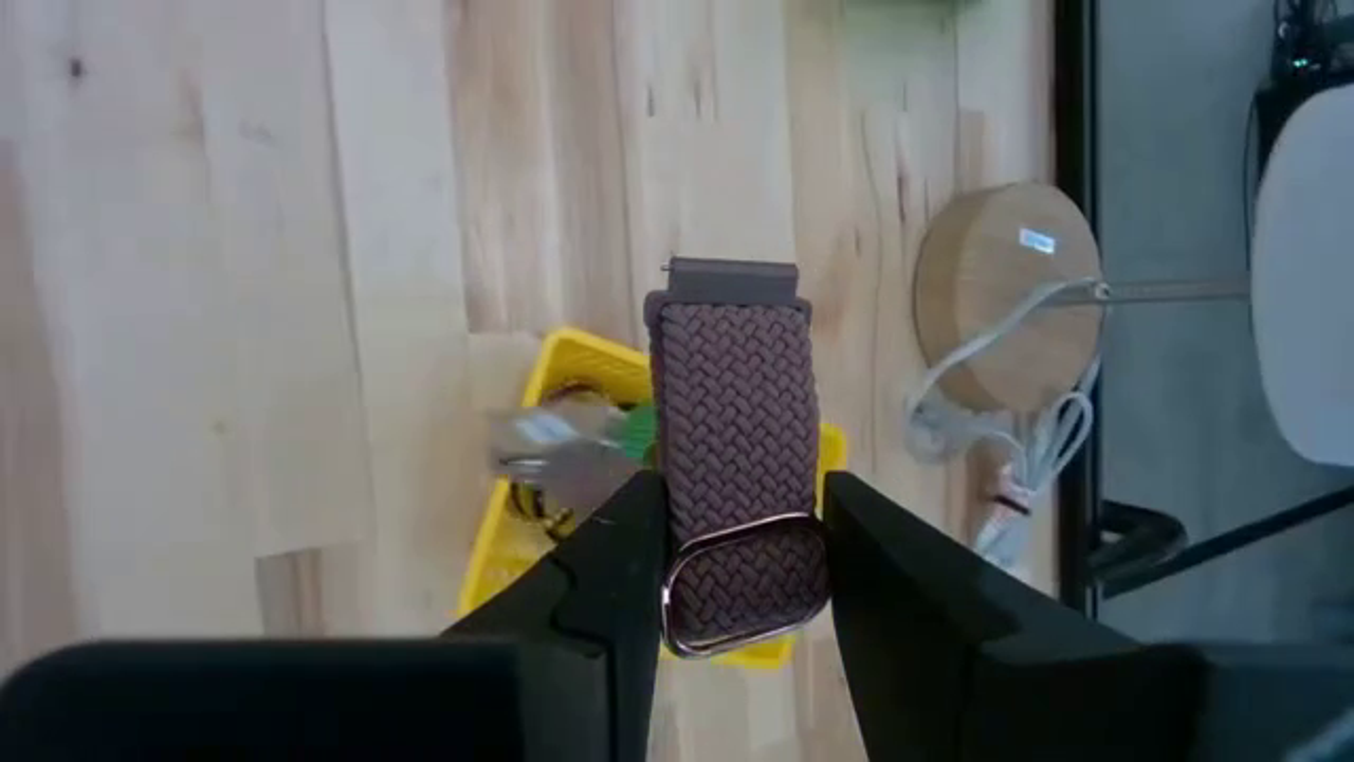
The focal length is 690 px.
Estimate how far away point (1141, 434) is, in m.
2.063
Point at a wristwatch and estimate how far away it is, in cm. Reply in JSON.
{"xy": [735, 398], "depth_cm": 9.8}
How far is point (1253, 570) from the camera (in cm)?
246.4
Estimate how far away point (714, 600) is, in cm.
9.3
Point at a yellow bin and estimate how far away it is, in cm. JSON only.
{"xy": [580, 358], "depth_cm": 26.9}
